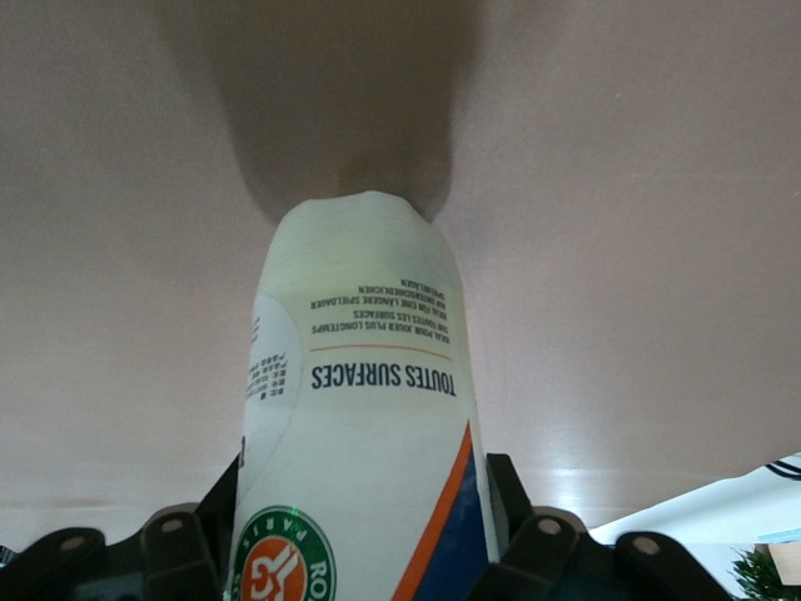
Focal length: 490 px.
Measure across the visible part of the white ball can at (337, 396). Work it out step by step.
Actual size ≈ 6.3 cm
Edges: (247, 396), (473, 396)
Apparent size = 473 - 247 = 226 px
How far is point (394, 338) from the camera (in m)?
0.13
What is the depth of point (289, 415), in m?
0.12
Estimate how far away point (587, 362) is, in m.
0.31
